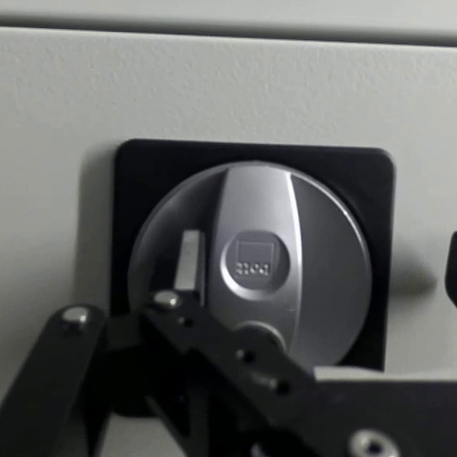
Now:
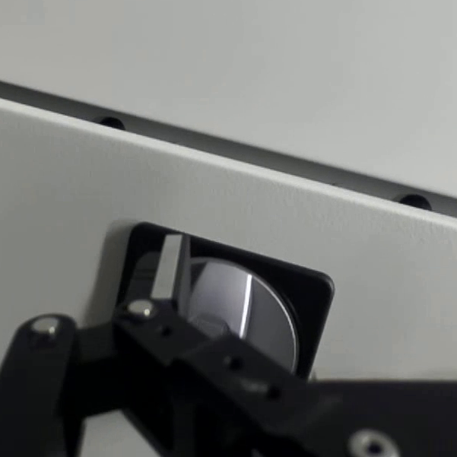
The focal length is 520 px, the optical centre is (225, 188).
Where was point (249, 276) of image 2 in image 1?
[286, 174]
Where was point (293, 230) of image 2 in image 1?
[327, 102]
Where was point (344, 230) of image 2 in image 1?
[389, 88]
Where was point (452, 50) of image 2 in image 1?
out of view
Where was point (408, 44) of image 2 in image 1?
out of view
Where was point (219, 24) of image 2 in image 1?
out of view
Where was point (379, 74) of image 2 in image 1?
out of view
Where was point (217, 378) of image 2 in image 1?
on the gripper
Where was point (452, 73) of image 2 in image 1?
out of view
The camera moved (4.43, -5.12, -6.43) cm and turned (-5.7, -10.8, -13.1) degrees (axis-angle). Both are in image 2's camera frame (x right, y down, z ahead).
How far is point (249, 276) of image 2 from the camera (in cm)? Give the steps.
Match in image 1: (286, 174)
Lens distortion: small
Corrected for the turn = (286, 174) rotated by (5.7, 10.8, 13.1) degrees = (397, 147)
Disparity in x = 397 − 249 = 148 px
Pixels from centre = 397 − 225 = 172 px
Depth = (focal length × move right − pixels from centre × move ahead) / disparity = (520 × 4.43 − 172 × (-6.43)) / 148 = (2303.6 − (-1105.96)) / 148 = 3409.56 / 148 = 23.0 cm
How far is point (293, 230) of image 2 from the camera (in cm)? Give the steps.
Match in image 1: (327, 102)
Lens distortion: small
Corrected for the turn = (327, 102) rotated by (5.7, 10.8, 13.1) degrees = (461, 81)
Disparity in x = 461 − 293 = 168 px
Pixels from centre = 461 − 225 = 236 px
Depth = (focal length × move right − pixels from centre × move ahead) / disparity = (520 × 4.43 − 236 × (-6.43)) / 168 = (2303.6 − (-1517.48)) / 168 = 3821.08 / 168 = 22.7 cm
